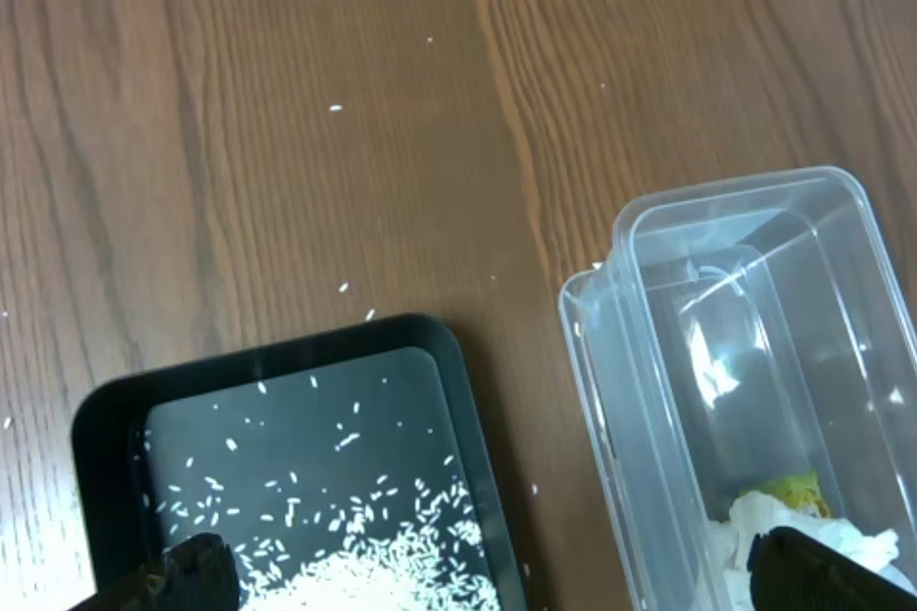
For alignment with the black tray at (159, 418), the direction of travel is left.
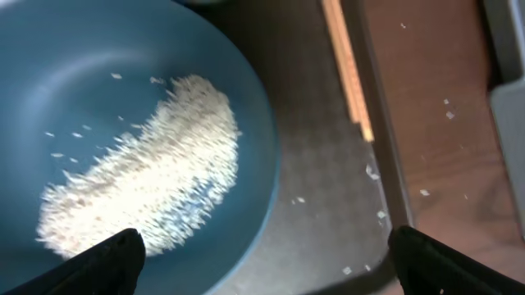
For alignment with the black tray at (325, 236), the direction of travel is right.
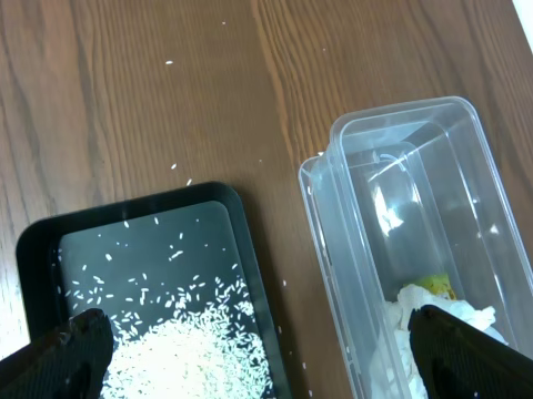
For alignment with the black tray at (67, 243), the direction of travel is left.
